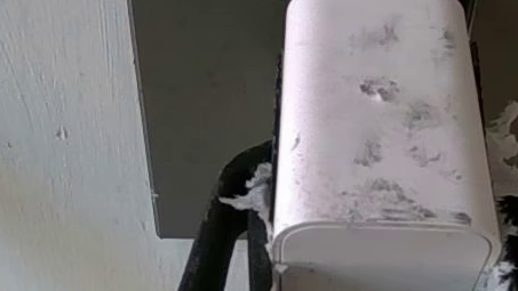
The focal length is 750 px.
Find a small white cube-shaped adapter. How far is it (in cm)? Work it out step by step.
Pixel: (384, 249)
Opposite edges: (275, 187), (490, 194)
Size in the image = √((490 − 275)² + (194 − 187)²) = 215 px
Real size ≈ 2.9 cm
Depth = focal length × real size / size in the image = 750 × 2.9 / 215 = 10.1 cm
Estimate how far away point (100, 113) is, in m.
0.162
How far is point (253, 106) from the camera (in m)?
0.151
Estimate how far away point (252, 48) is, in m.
0.142
